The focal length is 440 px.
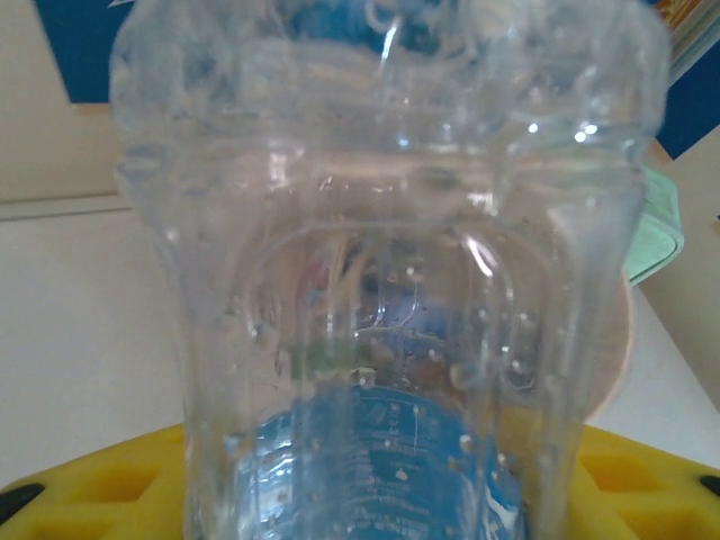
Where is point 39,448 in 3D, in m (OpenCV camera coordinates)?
(-0.298, 0.166, 0.407)

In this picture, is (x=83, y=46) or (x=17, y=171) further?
(x=17, y=171)

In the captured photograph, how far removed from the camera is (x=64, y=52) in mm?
404

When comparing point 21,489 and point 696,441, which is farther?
point 696,441

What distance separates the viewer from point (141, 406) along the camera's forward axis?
0.446 m

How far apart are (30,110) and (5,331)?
0.742 ft

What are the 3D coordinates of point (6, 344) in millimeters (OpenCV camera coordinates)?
(-360, 77, 444)

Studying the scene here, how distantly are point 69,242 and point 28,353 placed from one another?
137mm

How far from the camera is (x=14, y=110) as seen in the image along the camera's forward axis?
0.436 m

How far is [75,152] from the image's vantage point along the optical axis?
1.647 feet

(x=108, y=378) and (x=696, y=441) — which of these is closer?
(x=108, y=378)

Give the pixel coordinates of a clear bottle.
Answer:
(394, 282)

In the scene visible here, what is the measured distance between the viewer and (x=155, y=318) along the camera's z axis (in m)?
0.494

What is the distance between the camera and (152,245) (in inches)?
21.21

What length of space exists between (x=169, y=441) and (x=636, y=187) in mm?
519

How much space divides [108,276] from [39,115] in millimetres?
180

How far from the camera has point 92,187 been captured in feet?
1.818

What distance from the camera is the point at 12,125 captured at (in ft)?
1.476
